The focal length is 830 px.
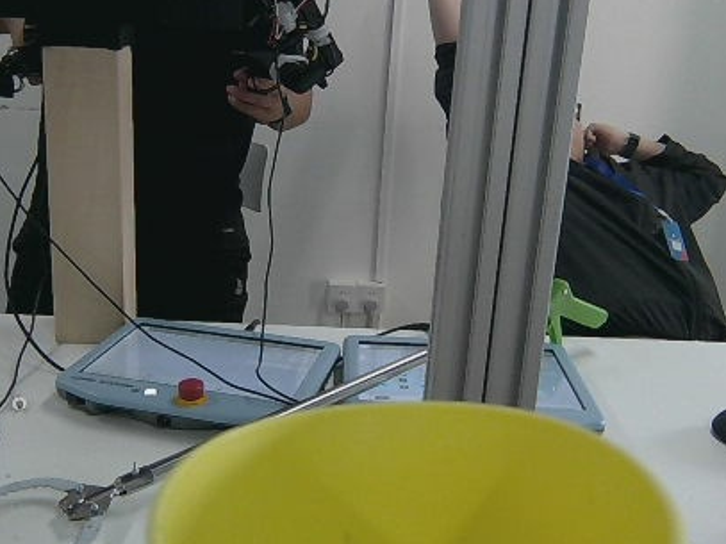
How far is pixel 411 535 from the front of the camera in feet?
0.47

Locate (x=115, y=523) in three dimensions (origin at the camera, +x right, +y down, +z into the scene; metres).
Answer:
(-0.226, 0.229, 0.765)

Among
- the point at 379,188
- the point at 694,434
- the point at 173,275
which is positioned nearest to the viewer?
the point at 694,434

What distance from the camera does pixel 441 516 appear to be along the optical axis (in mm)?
142

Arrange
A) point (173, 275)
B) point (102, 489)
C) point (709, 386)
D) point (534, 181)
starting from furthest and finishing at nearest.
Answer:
point (173, 275) > point (709, 386) > point (102, 489) > point (534, 181)

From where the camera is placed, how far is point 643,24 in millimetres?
2329

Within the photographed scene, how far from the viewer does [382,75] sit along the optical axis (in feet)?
7.59

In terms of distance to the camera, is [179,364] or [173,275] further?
[173,275]

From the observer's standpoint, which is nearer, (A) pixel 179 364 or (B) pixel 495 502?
(B) pixel 495 502

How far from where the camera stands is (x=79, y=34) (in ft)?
3.26

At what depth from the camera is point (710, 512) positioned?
84.5cm

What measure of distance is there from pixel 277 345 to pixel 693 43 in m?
1.81

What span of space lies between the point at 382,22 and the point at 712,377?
1453 millimetres

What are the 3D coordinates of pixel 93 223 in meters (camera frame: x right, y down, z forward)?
(-0.354, -0.063, 1.079)

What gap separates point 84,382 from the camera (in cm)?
95.2

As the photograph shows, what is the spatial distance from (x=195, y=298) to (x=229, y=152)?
0.26 metres

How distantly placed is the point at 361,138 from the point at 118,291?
4.454 feet

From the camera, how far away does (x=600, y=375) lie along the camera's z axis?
1.14m

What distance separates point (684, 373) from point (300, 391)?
1.785 ft

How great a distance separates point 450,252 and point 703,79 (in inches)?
87.43

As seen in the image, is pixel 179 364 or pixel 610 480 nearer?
pixel 610 480

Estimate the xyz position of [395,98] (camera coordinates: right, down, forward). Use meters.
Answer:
(0.091, -0.491, 2.333)

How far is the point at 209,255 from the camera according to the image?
1.41m
